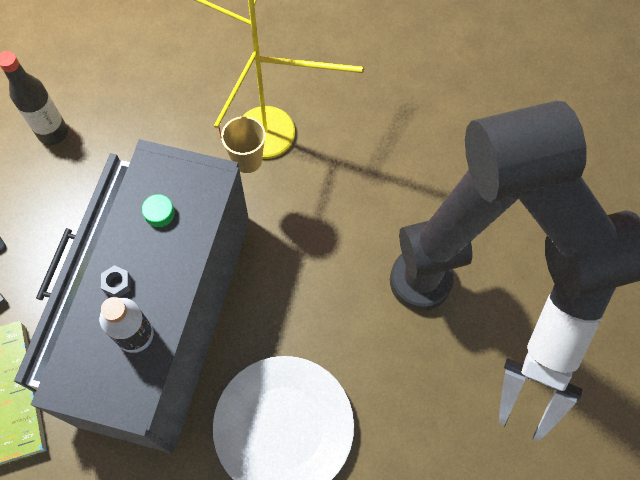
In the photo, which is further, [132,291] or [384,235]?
[384,235]

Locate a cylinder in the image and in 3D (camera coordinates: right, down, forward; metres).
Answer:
(158,210), at (-0.242, -0.044, 1.089)

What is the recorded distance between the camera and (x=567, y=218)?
750mm

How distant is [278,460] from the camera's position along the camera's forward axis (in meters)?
1.173

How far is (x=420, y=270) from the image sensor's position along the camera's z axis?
3.628 feet

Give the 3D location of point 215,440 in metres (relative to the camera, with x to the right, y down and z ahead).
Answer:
(-0.168, 0.322, 1.165)

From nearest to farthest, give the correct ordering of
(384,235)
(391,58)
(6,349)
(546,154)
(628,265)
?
(546,154) < (628,265) < (6,349) < (384,235) < (391,58)

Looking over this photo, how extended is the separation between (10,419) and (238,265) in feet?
1.474

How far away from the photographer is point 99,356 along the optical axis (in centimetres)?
102.5

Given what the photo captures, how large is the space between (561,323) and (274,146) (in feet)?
2.322

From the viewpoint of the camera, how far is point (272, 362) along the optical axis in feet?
3.995

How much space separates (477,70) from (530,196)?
80.7cm

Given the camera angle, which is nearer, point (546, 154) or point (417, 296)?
point (546, 154)

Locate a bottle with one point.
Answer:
(33,102)

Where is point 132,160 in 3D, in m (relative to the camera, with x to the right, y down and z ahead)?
(-0.296, -0.126, 1.146)

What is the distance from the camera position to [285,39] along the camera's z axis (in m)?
1.498

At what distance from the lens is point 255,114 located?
4.632 ft

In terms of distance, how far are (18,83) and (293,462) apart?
785 mm

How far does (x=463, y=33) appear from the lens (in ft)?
4.951
